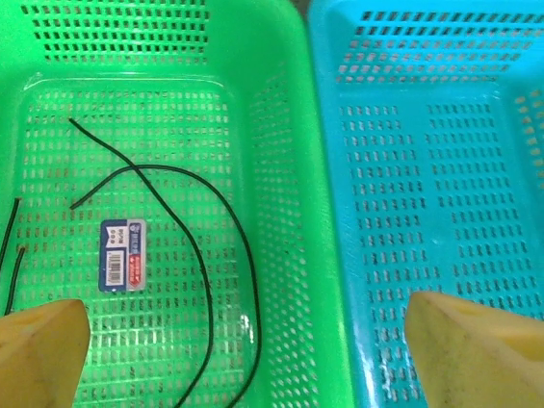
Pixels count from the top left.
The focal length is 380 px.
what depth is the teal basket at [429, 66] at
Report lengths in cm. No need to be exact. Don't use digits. thirty-four centimetres
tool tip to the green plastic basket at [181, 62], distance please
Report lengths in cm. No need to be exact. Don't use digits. twenty-seven centimetres
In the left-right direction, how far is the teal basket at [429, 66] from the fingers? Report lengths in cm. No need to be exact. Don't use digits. seventeen centimetres to the right
